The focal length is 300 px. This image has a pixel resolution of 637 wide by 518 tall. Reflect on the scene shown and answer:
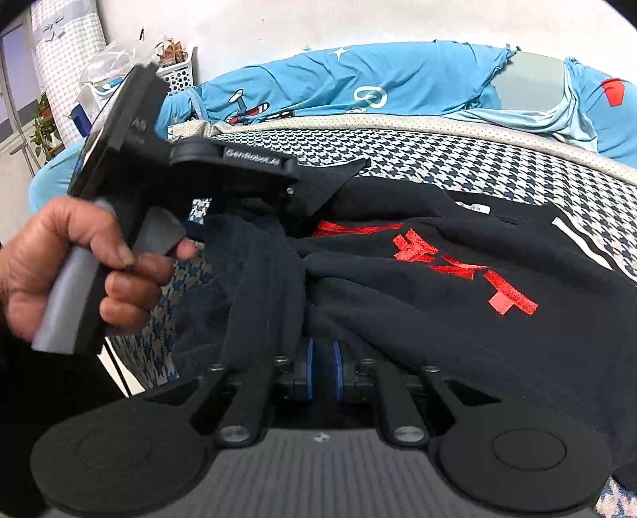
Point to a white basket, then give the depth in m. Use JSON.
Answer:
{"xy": [175, 76], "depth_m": 0.765}

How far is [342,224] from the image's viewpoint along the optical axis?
280mm

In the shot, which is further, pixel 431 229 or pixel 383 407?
pixel 431 229

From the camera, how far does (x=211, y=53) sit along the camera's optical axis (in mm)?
754

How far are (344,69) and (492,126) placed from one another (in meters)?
0.322

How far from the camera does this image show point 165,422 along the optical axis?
56 millimetres

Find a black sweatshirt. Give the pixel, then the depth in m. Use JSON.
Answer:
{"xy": [438, 299], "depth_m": 0.191}

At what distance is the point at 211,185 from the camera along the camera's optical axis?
0.182 metres

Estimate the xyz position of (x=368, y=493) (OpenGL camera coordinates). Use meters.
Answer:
(0.008, -0.037, -0.041)

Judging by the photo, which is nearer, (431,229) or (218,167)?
(218,167)

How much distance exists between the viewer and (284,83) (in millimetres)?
604

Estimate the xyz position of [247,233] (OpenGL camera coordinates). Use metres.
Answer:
(-0.049, 0.029, -0.192)

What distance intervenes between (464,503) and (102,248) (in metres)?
0.180

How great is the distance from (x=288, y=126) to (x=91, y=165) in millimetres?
567

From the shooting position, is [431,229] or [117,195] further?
[431,229]

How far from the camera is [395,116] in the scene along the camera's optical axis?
48.6 centimetres

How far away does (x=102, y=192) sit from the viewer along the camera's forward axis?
141 millimetres

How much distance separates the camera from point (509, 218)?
0.231m

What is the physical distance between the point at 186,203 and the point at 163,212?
0.061 ft
